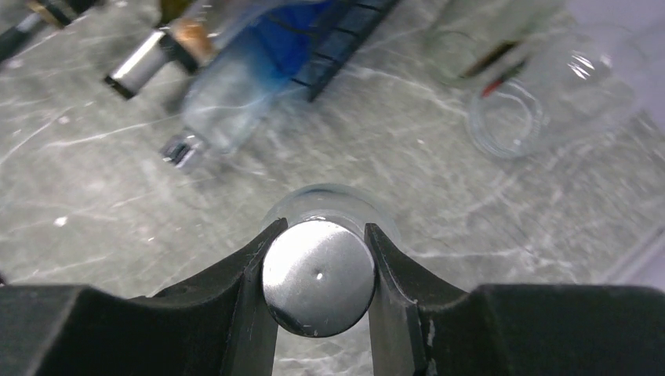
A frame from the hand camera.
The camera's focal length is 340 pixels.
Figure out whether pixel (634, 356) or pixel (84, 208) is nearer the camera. pixel (634, 356)
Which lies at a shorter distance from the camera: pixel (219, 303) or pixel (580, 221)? pixel (219, 303)
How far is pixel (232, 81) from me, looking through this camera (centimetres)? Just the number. 30.9
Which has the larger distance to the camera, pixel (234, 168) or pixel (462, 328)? pixel (234, 168)
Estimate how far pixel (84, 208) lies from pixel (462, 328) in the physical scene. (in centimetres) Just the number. 41.9
